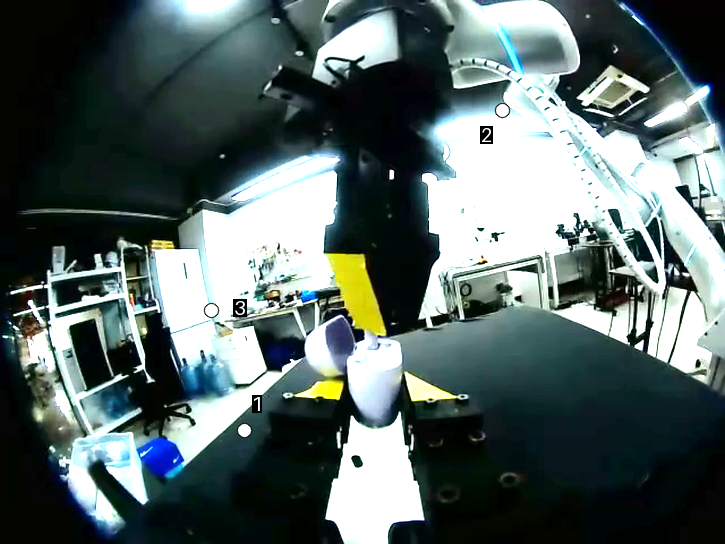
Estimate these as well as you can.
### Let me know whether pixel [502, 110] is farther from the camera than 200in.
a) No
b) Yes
a

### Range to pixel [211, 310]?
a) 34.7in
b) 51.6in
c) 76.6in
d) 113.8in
d

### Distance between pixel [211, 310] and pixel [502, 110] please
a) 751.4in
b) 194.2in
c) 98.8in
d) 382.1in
b

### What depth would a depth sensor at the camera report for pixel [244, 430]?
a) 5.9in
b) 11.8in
b

